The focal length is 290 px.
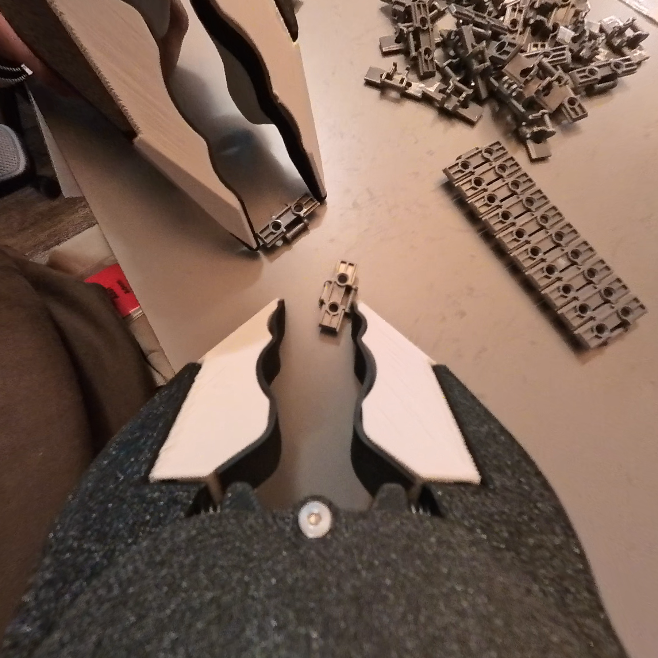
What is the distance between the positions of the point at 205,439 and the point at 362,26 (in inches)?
10.51

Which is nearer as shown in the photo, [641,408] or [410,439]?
[410,439]

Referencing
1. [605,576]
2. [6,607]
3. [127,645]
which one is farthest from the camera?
[605,576]

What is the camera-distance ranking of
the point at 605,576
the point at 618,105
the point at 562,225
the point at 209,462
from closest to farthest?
the point at 209,462 → the point at 605,576 → the point at 562,225 → the point at 618,105

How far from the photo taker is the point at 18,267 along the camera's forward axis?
165 millimetres

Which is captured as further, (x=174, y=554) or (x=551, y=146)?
(x=551, y=146)

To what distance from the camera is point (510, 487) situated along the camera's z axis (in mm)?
61

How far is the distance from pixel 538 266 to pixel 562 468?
99mm

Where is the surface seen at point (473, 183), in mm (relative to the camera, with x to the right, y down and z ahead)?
(78, -80, 165)

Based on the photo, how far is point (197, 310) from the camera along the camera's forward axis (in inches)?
6.14

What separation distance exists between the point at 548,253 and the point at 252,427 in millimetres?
170

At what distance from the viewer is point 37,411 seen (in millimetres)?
123

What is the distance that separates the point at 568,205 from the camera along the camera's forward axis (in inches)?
6.75

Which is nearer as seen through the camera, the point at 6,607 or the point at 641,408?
the point at 6,607

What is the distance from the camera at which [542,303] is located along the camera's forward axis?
0.16 m

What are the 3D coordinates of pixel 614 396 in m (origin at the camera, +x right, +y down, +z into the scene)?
(0.139, 0.033, 0.148)

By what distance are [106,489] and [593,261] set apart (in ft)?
0.71

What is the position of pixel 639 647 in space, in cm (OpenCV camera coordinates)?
(13.0, 13.4, 12.5)

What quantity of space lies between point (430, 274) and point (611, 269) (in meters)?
0.10

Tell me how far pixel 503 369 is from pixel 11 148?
434 mm

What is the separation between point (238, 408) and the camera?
3.05 inches

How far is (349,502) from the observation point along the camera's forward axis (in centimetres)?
13.6

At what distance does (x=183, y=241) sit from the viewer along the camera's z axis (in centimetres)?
16.5
